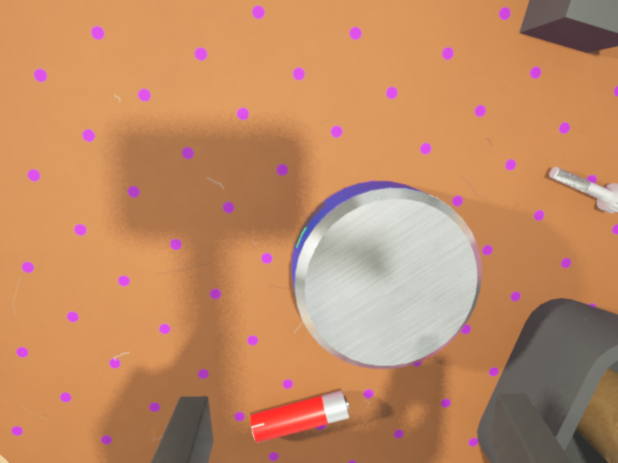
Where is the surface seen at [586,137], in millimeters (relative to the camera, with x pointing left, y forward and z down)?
(-139, 239, -47)

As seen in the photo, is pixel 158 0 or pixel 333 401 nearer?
pixel 158 0

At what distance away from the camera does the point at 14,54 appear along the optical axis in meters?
0.21

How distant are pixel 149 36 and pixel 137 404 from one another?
18.2 cm

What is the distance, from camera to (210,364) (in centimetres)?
24.8

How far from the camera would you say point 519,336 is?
0.851 ft

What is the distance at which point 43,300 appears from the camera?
233mm

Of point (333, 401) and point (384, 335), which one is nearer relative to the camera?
point (384, 335)

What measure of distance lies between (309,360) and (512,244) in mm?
122

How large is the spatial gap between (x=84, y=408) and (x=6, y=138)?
0.455ft

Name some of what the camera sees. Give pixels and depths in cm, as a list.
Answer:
- bolt [590, 188]: 23.4 cm
- can [385, 274]: 20.8 cm
- battery [299, 417]: 24.5 cm

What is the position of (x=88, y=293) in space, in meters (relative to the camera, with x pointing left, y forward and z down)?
(0.108, 0.234, 0.030)

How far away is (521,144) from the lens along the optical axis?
237mm

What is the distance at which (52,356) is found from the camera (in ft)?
0.79

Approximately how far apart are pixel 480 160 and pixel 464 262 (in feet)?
0.19

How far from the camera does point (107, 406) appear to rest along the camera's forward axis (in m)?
0.25

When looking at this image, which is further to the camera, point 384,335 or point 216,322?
point 216,322

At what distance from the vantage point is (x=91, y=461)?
0.25 m
